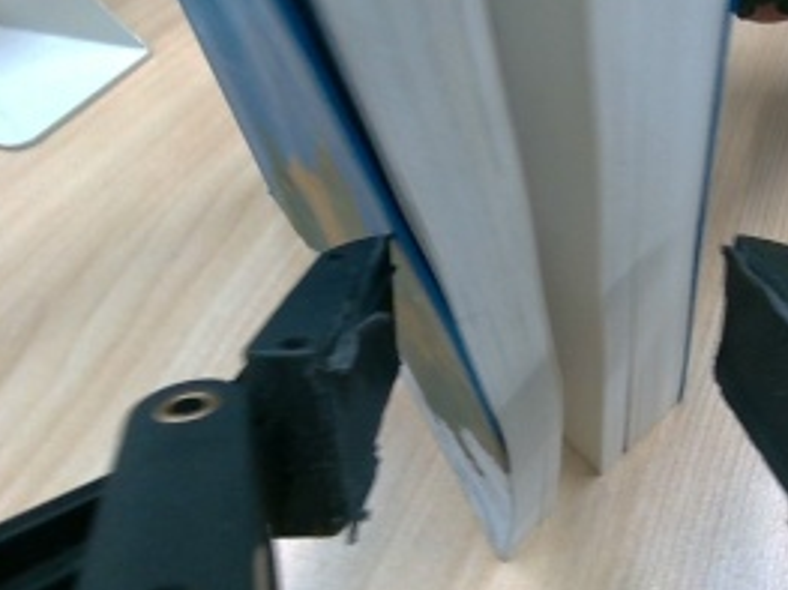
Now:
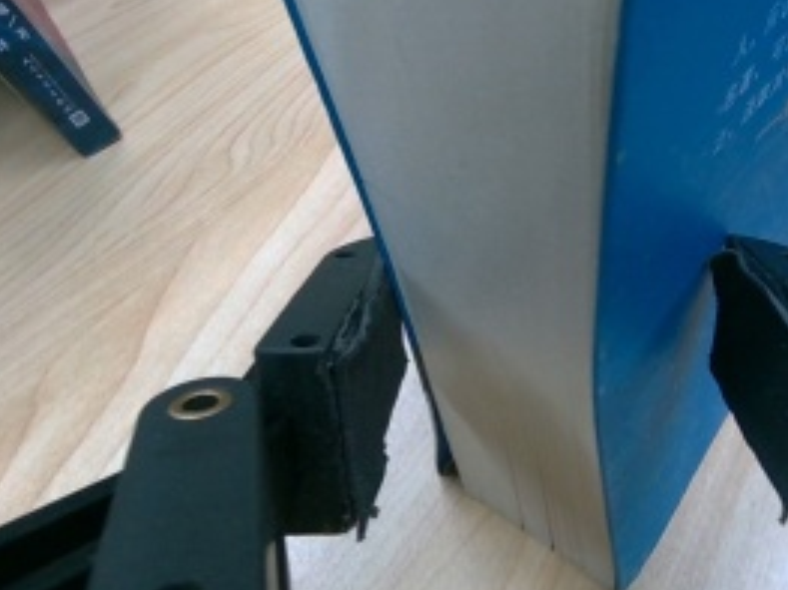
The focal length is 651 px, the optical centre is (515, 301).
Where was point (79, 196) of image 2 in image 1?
out of view
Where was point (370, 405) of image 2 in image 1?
on the gripper
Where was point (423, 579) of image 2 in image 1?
out of view
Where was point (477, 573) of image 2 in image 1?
out of view
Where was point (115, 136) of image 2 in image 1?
out of view
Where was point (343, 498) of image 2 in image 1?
on the gripper
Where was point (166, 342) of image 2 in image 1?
out of view
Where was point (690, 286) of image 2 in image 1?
on the gripper
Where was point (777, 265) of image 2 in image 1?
on the gripper
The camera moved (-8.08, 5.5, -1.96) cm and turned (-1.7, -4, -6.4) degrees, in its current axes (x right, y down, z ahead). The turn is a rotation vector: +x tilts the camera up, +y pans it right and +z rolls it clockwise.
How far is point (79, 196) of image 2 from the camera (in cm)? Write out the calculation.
Match in image 1: out of view, so can't triangulate
Depth ~ 22.3 cm
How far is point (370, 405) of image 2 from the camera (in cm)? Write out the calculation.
Match in image 1: it moves with the camera, so can't triangulate
Depth ~ 8.6 cm
